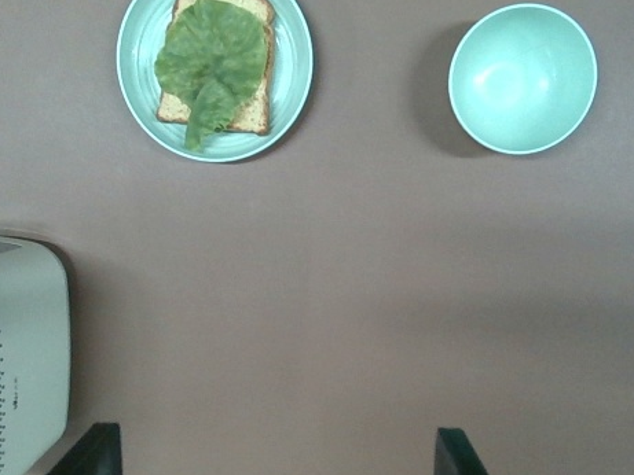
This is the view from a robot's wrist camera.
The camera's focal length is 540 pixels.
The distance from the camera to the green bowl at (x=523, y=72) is 0.529 meters.
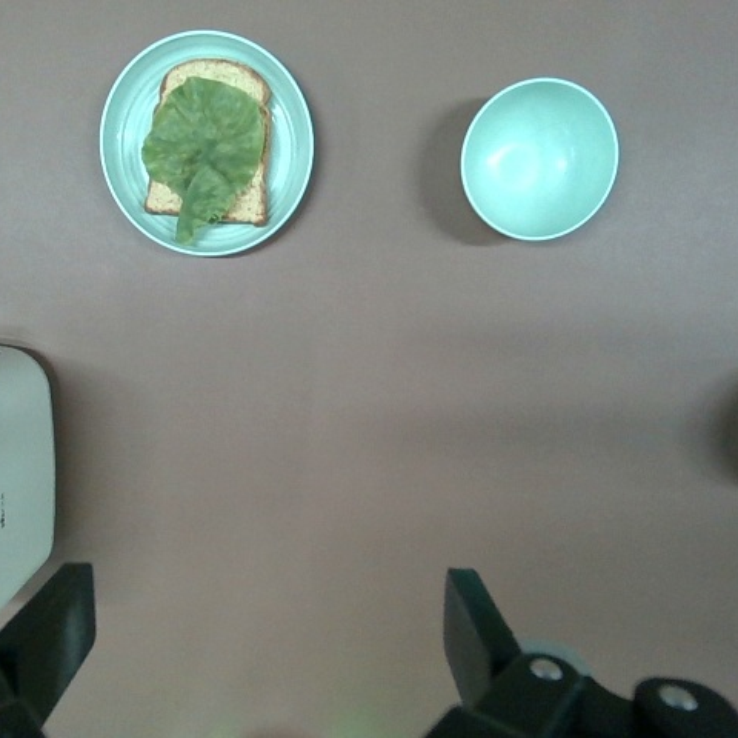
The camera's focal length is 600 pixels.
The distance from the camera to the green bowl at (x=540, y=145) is 0.549 meters.
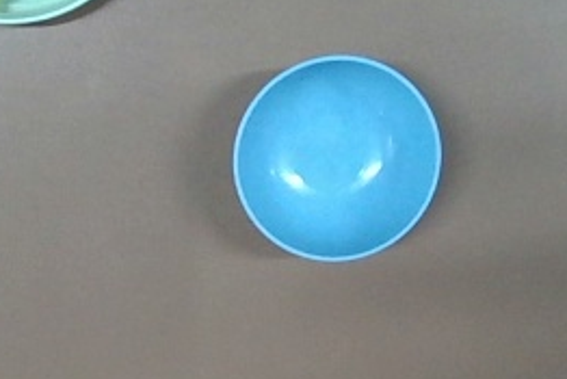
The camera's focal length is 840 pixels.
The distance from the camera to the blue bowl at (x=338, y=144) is 0.587 meters.
